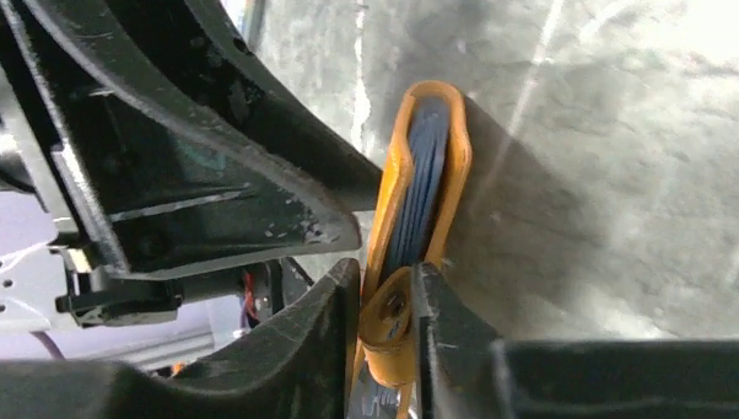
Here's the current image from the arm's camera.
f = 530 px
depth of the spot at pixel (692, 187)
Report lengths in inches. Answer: Looking through the camera, the spot at pixel (692, 187) is about 4.6 in away.
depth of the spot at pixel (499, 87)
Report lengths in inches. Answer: Looking through the camera, the spot at pixel (499, 87) is about 6.7 in away.
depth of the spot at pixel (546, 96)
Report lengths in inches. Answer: Looking through the camera, the spot at pixel (546, 96) is about 6.0 in away.
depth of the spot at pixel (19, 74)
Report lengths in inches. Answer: Looking through the camera, the spot at pixel (19, 74) is about 6.6 in away.
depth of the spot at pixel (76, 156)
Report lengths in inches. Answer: Looking through the camera, the spot at pixel (76, 156) is about 6.5 in away.
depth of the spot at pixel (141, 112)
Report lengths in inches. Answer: Looking through the camera, the spot at pixel (141, 112) is about 6.8 in away.
